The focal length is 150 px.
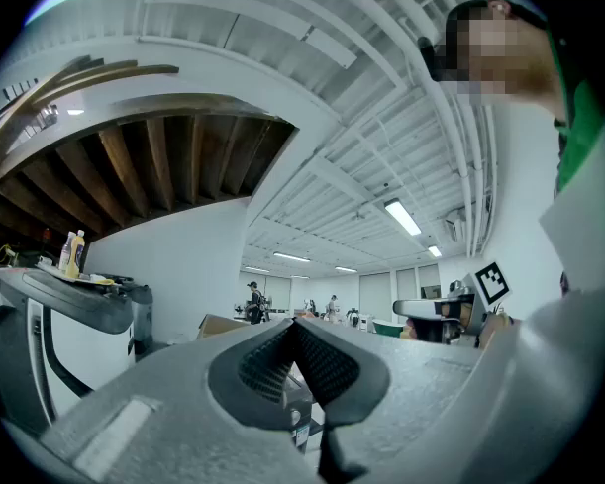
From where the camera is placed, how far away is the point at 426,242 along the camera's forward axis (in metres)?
3.448

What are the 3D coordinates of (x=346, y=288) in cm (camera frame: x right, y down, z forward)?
(144.4, 153.5, 472.6)

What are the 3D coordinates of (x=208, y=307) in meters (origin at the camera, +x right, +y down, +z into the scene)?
(-1.151, 0.807, 1.559)

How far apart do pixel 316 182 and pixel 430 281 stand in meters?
4.836

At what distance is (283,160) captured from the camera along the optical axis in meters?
1.314

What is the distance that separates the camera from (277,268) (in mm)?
4802

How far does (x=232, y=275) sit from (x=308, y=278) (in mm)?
3780

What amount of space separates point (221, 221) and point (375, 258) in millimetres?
4274

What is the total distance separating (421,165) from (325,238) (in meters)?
2.397

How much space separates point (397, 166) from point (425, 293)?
176.81 inches

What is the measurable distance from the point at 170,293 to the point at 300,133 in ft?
6.668

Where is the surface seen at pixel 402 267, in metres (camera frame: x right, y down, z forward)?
(3.363, 0.857, 4.488)

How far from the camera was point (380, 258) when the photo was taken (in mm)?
4398

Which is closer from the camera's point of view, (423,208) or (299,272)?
(423,208)

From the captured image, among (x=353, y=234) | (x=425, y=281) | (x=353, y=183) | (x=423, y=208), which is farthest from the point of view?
(x=425, y=281)

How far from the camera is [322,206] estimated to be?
7.944ft

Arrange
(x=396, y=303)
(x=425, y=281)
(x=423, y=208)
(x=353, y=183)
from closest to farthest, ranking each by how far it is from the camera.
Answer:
1. (x=396, y=303)
2. (x=353, y=183)
3. (x=423, y=208)
4. (x=425, y=281)

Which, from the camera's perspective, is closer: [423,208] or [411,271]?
[423,208]

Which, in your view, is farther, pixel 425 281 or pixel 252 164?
pixel 425 281

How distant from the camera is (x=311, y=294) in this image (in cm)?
507.3

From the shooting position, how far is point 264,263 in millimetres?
4672

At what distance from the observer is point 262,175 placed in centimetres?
174.3

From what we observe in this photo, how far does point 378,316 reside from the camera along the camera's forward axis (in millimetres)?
4268
